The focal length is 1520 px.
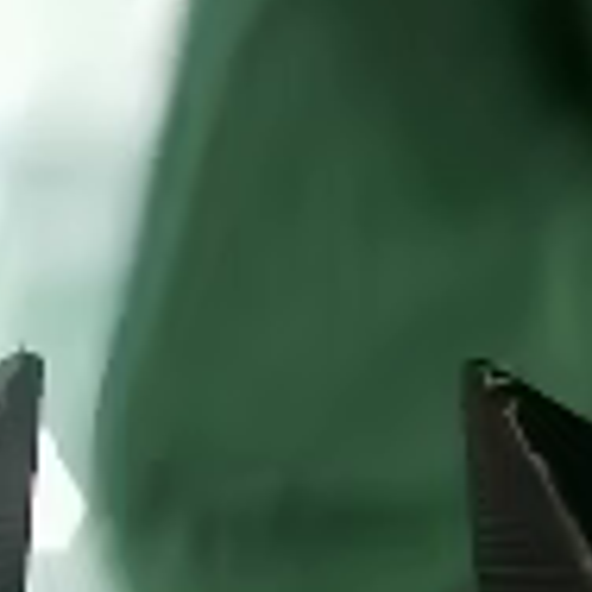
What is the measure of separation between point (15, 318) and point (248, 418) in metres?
0.060

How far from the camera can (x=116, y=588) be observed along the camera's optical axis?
0.307m

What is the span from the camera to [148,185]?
26.1 centimetres

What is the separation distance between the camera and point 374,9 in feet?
0.876

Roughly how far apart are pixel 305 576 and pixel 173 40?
0.137 meters

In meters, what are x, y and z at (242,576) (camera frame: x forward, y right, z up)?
(0.325, -0.011, -0.059)

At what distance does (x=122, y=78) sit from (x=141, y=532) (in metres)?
0.099

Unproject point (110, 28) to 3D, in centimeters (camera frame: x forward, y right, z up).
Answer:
(24.1, -3.0, 4.3)

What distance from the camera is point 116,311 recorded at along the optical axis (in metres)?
0.273

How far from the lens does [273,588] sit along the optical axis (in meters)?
0.333

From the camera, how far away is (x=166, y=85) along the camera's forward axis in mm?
252

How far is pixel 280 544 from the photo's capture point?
1.073 feet

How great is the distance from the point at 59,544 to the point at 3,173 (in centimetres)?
8.3

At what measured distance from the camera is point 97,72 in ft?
0.802

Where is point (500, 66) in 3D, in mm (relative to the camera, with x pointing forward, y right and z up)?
(290, 39, 44)

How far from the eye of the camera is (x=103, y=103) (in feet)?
0.814
